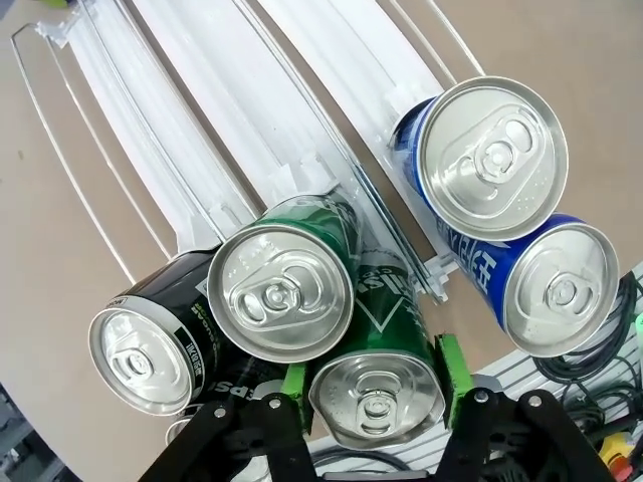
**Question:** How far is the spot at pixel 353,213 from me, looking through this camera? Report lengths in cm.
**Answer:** 23.2 cm.

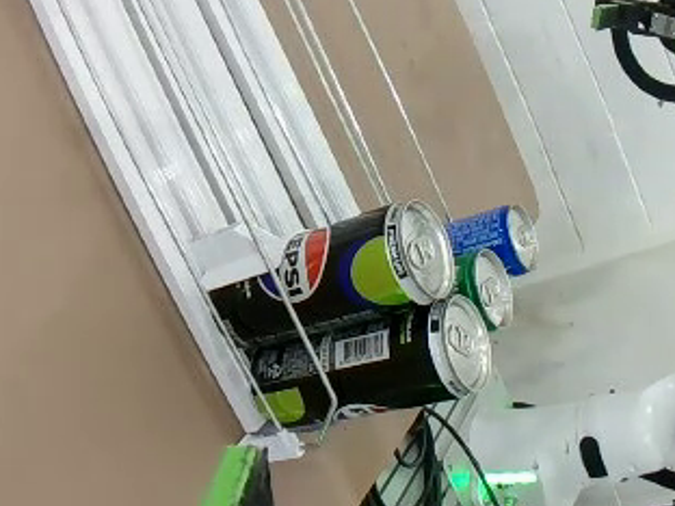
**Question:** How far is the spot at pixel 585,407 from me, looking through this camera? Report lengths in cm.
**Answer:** 92.6 cm.

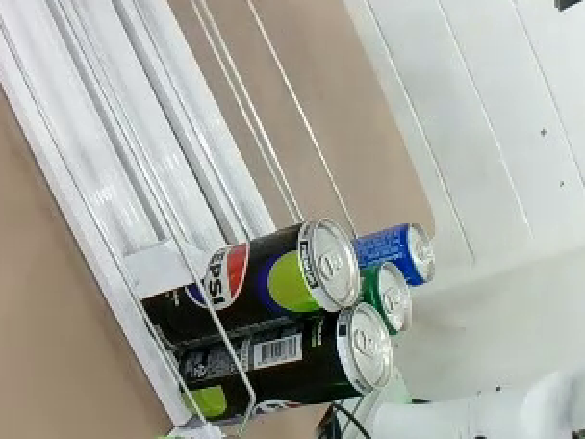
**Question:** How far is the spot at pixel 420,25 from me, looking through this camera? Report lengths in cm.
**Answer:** 192.6 cm.

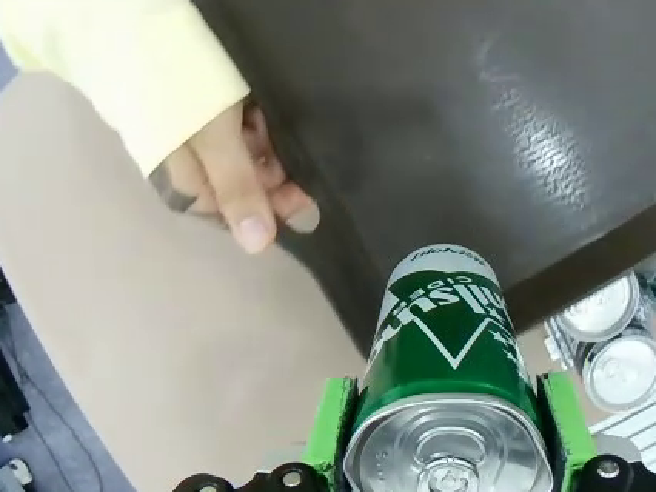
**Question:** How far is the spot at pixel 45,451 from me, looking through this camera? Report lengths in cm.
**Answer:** 183.4 cm.

